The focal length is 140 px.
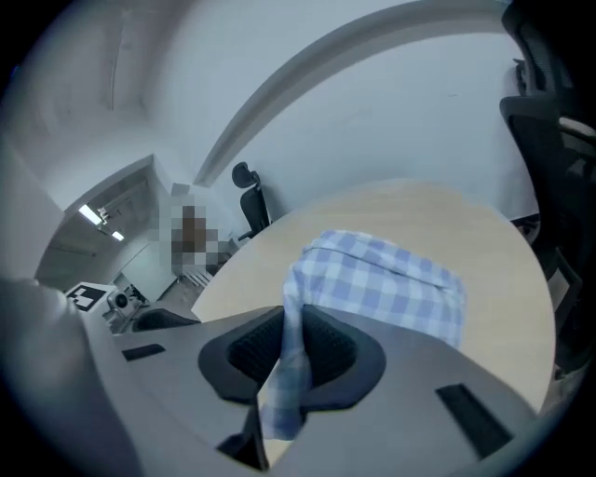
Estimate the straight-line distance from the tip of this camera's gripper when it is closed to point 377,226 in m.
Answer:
0.30

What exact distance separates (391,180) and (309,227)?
0.37 metres

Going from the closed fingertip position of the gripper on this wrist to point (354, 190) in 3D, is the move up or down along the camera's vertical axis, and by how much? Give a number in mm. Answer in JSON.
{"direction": "up", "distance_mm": 252}

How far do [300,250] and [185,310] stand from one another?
10.615ft

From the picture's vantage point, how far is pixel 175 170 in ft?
4.14

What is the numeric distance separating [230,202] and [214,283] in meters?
1.22

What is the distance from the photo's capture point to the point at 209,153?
3.391 feet

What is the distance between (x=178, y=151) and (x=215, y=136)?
73.7 centimetres

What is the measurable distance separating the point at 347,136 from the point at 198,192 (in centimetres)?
167.8

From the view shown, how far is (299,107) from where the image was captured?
2.282ft

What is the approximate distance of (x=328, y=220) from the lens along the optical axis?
1.579 feet

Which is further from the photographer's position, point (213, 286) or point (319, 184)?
point (319, 184)

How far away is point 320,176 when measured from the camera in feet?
3.08

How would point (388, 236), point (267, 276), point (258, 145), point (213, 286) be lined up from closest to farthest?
point (388, 236), point (267, 276), point (213, 286), point (258, 145)

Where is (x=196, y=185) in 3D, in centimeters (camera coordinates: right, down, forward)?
(-119.4, -61.4, 146.5)

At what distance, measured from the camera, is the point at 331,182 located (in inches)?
36.52

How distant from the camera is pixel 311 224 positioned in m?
0.52

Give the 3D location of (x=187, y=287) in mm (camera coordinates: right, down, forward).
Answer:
(-3098, 1475, 3367)

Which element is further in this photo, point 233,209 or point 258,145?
point 233,209

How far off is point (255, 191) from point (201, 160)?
0.76m

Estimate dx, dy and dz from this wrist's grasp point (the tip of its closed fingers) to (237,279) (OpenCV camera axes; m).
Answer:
(-0.201, 0.103, 0.376)

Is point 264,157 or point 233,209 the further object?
point 233,209

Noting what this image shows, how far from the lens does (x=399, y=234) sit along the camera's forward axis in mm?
253

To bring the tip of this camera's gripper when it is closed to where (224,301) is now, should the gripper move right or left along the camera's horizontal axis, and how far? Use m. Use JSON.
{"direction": "left", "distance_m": 0.218}

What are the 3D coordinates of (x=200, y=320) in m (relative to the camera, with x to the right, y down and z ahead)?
(-0.318, 0.282, 0.383)

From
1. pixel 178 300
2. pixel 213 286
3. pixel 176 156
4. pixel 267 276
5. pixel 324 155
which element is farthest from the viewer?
pixel 178 300

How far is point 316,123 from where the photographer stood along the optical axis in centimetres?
72.6
